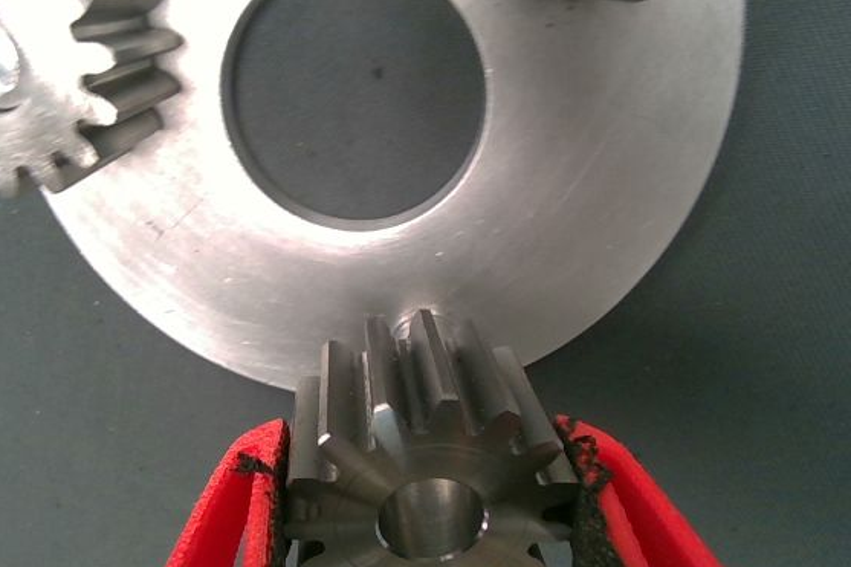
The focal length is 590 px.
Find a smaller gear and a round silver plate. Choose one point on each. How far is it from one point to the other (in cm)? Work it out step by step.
Smaller gear: pixel (431, 479), depth ≈ 8.1 cm
Round silver plate: pixel (611, 93), depth ≈ 11.3 cm
Offset in the image plane ≈ 7.4 cm
Depth offset = 11.3 − 8.1 = 3.2 cm
Distance = √(offset in the image plane² + depth offset²) = √(7.4² + 3.2²) = 8.1 cm
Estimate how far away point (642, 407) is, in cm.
15.2
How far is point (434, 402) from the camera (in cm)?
7.7
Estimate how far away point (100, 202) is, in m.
0.13
